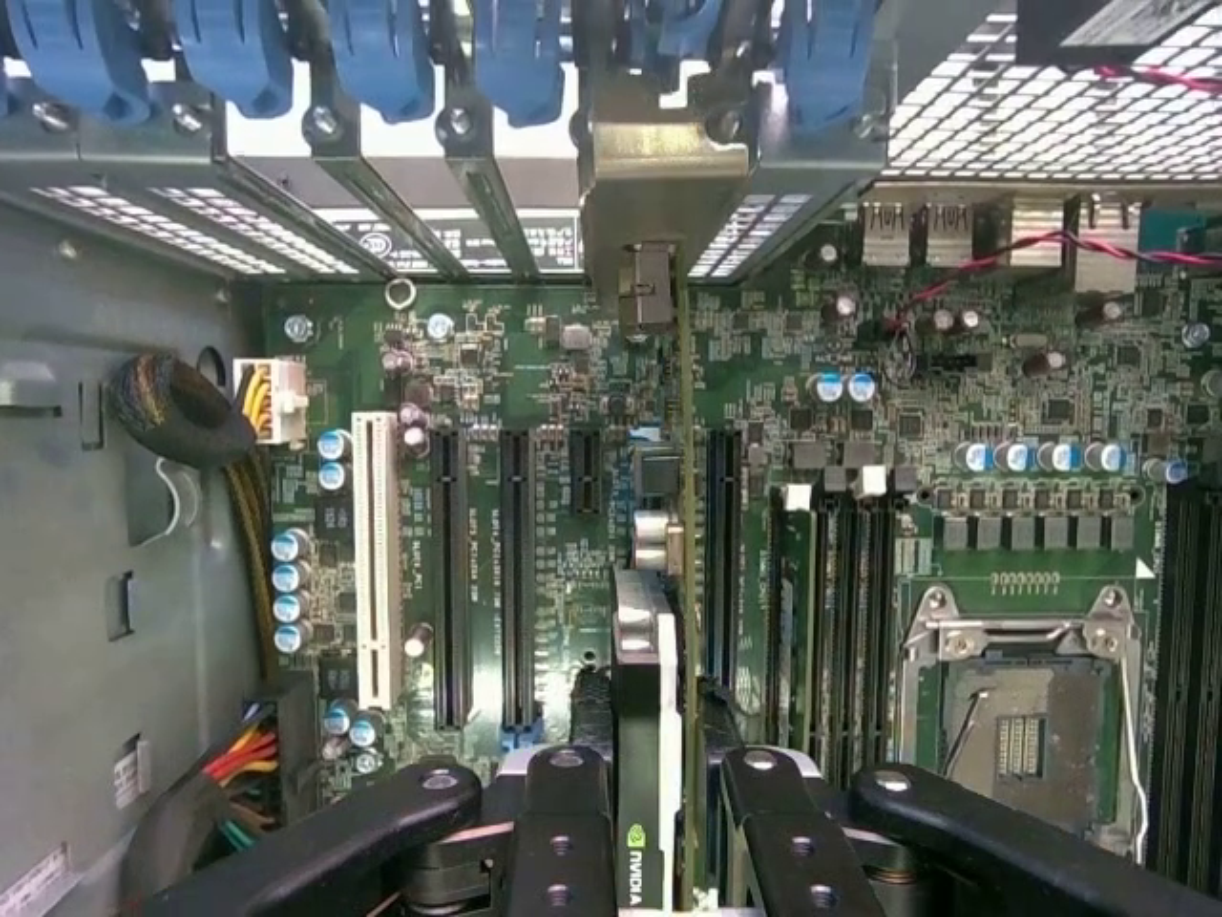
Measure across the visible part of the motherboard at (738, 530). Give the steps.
Actual size ~ 27.4 cm
Edge pixels: (273, 499), (1161, 559)
Apparent size = sqrt((1161 - 273)**2 + (559 - 499)**2) = 890 px
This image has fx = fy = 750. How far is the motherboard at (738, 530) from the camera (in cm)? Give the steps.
Depth = focal length * actual size / apparent size = 750 * 27.4 / 890 = 23.1 cm
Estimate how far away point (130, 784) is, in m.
0.171
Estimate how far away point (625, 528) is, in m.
0.227
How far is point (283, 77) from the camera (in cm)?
10.5
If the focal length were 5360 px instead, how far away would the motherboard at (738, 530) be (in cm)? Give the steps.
Depth = focal length * actual size / apparent size = 5360 * 27.4 / 890 = 165.0 cm
